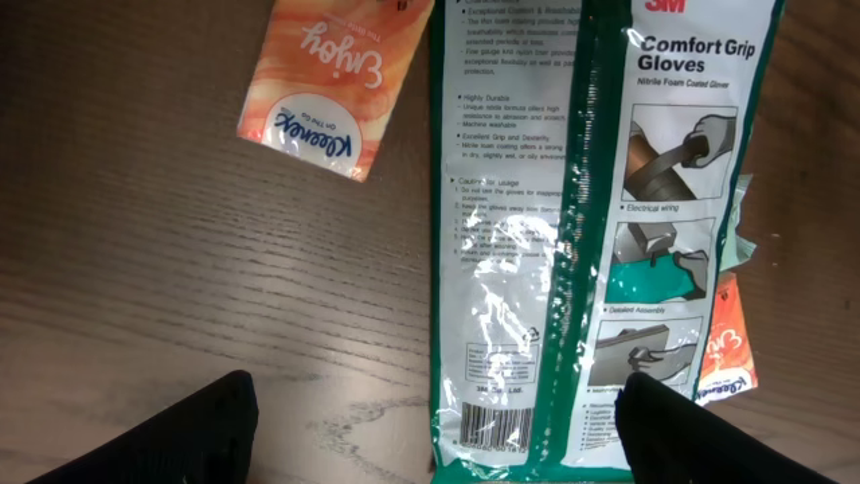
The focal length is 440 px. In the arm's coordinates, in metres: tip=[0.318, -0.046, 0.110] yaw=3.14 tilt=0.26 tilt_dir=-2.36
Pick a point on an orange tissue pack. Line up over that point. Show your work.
Orange tissue pack: pixel (341, 42)
Going straight down, the gripper lands at: (384, 244)
Offset right in the image: about -0.016 m
Offset up in the image: about 0.085 m
Image right, in the arm's axes = (cos(yaw), sin(yaw)) = (cos(3.14), sin(3.14)) = (-1.000, 0.002)
Image up, in the arm's axes = (-sin(yaw), cos(yaw)) = (-0.002, -1.000)
Move = offset right * image right + offset up * image up = -0.016 * (-1.000, 0.002) + 0.085 * (-0.002, -1.000) = (0.016, -0.085) m
New position = tip + move = (0.318, -0.046) + (0.016, -0.085) = (0.334, -0.131) m
Length of the move = sqrt(0.016^2 + (-0.085)^2) = 0.086 m
Lined up already (within 0.02 m)? 0.086 >= 0.02, so no
